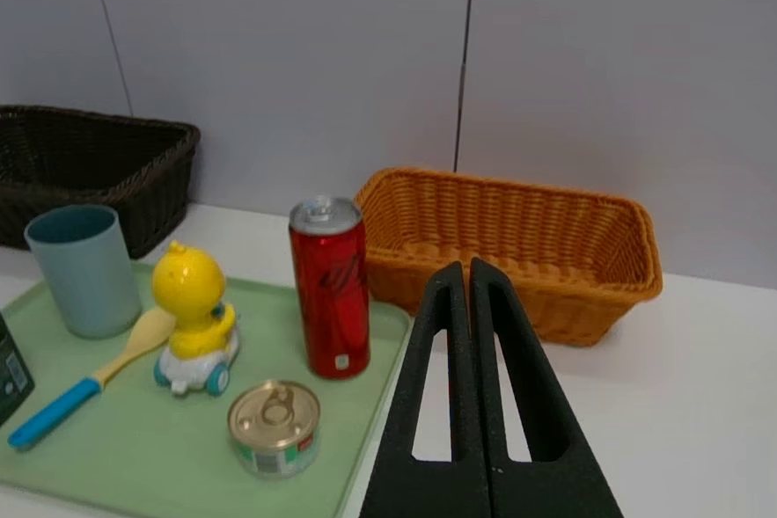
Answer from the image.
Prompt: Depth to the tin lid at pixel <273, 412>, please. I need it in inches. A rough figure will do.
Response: 16 in.

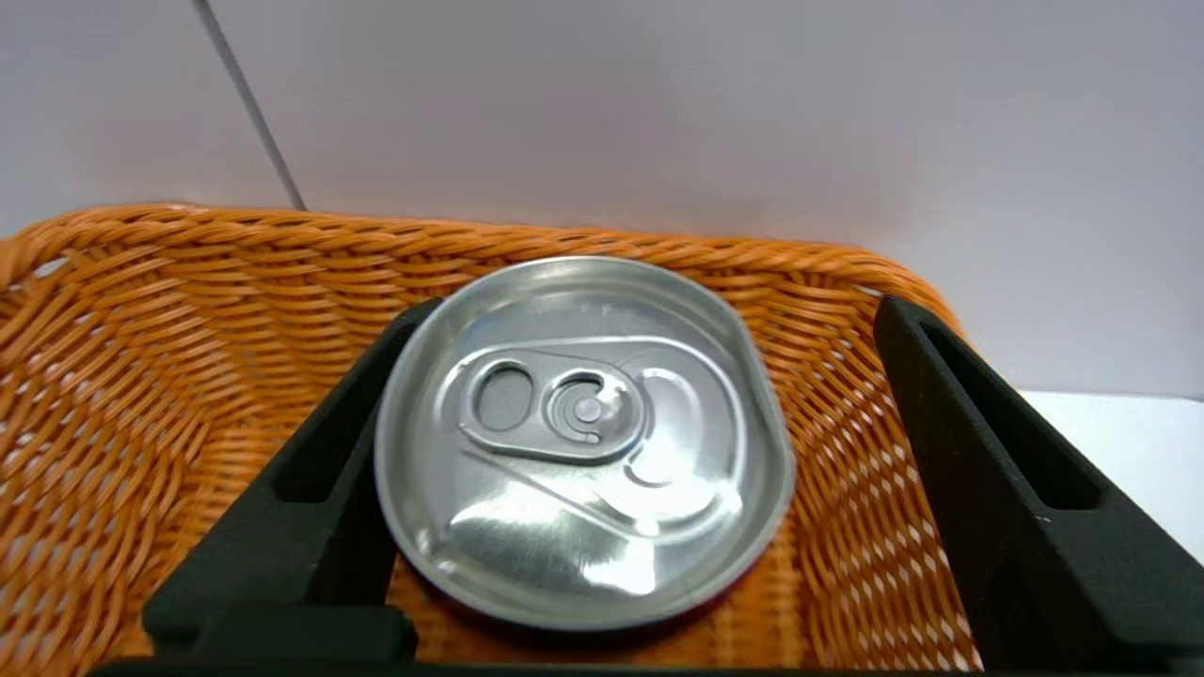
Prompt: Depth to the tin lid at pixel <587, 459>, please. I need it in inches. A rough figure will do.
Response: 3 in.

